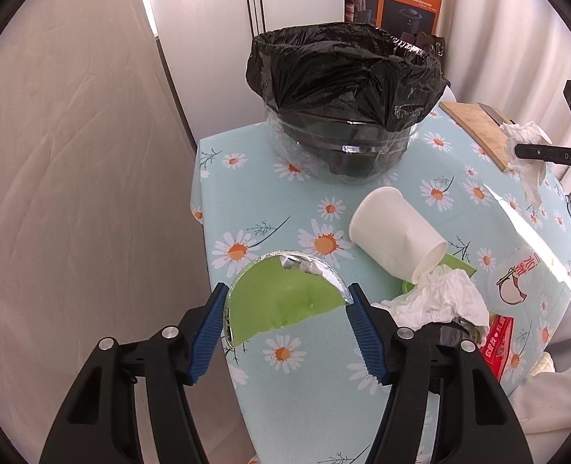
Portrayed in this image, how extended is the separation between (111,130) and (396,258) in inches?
23.46

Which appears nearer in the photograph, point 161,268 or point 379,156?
point 379,156

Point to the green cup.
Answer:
(280, 304)

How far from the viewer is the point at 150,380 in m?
0.049

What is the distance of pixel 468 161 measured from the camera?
339 millimetres

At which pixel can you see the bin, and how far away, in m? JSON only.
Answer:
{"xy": [347, 109], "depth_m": 0.170}

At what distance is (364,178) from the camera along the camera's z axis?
29.4cm

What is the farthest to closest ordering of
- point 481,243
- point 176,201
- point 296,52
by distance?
point 176,201 > point 481,243 > point 296,52

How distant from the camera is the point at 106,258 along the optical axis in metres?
0.316

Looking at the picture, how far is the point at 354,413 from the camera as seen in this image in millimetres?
172

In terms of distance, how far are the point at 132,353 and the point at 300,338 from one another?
0.184 m

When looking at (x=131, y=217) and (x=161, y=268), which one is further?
(x=161, y=268)

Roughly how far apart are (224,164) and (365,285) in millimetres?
277

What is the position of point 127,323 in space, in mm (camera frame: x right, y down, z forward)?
(-281, 163, 317)

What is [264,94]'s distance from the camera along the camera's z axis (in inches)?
9.80

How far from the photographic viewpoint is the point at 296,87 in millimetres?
187

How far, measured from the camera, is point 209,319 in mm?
89

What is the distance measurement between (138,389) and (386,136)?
51.3 cm

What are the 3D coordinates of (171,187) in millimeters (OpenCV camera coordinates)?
(-401, -156, 739)
